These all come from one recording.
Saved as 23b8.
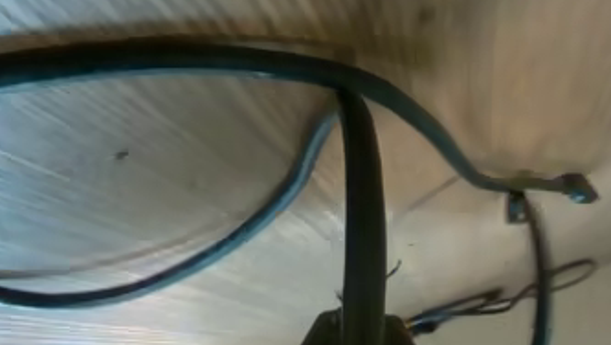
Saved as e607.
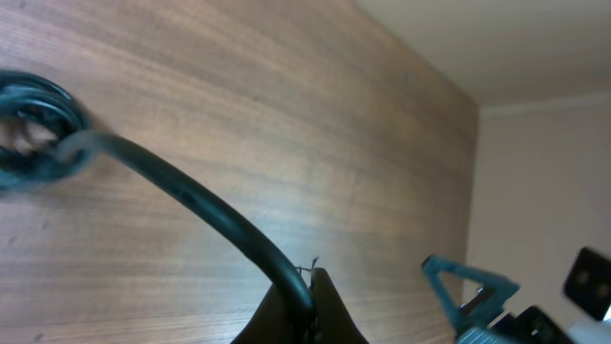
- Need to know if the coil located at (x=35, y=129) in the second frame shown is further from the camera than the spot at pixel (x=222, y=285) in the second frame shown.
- no
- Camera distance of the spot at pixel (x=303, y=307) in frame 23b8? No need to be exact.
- 41 cm
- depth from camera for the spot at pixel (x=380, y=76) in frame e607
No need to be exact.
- 59 cm
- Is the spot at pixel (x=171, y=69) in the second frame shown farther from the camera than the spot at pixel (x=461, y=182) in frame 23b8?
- yes
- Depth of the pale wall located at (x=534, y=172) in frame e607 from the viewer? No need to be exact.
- 75 cm
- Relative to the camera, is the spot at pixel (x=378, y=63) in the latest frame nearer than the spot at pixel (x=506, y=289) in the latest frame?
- no
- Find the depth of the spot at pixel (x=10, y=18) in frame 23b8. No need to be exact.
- 9 cm
